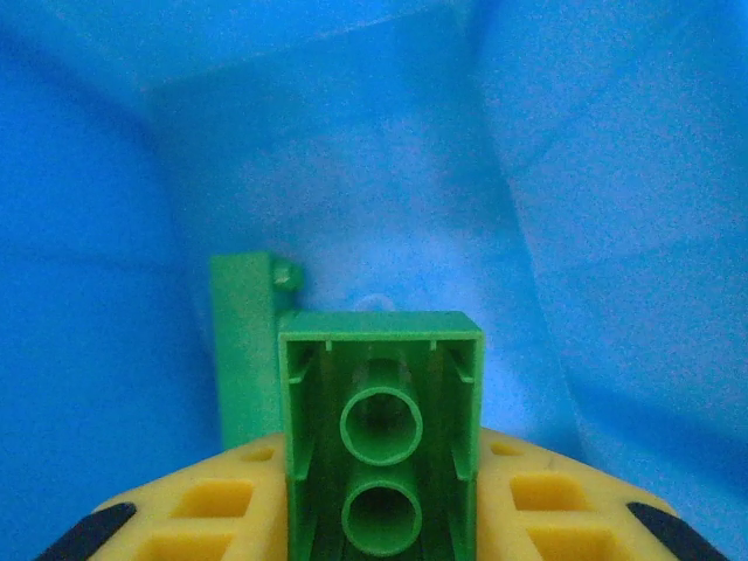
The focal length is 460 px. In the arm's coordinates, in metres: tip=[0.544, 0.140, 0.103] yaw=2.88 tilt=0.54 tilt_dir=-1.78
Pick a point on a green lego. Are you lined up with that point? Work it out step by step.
Green lego: at (253, 285)
Going straight down, the gripper lands at: (380, 453)
Offset right in the picture: about -0.039 m
Offset up in the picture: about 0.039 m
Picture right, in the arm's axes = (cos(yaw), sin(yaw)) = (cos(2.88), sin(2.88)) = (-0.966, 0.259)
Picture up, in the arm's axes = (-sin(yaw), cos(yaw)) = (-0.259, -0.966)
Move = offset right * picture right + offset up * picture up = -0.039 * (-0.966, 0.259) + 0.039 * (-0.259, -0.966) = (0.028, -0.048) m
Target = tip + move = (0.544, 0.140) + (0.028, -0.048) = (0.572, 0.092) m
Distance to move = sqrt(0.028^2 + (-0.048)^2) = 0.056 m
Lined up (within 0.02 m)? 0.056 >= 0.02, so no
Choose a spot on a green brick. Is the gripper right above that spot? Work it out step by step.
Green brick: at (382, 386)
Going straight down, the gripper lands at: (380, 453)
Offset right in the picture: about 0.002 m
Offset up in the picture: about 0.017 m
Picture right, in the arm's axes = (cos(yaw), sin(yaw)) = (cos(2.88), sin(2.88)) = (-0.966, 0.259)
Picture up, in the arm's axes = (-sin(yaw), cos(yaw)) = (-0.259, -0.966)
Move = offset right * picture right + offset up * picture up = 0.002 * (-0.966, 0.259) + 0.017 * (-0.259, -0.966) = (-0.006, -0.016) m
Target = tip + move = (0.544, 0.140) + (-0.006, -0.016) = (0.538, 0.124) m
Distance to move = sqrt((-0.006)^2 + (-0.016)^2) = 0.017 m
Lined up (within 0.02 m)? 0.017 < 0.02, so yes
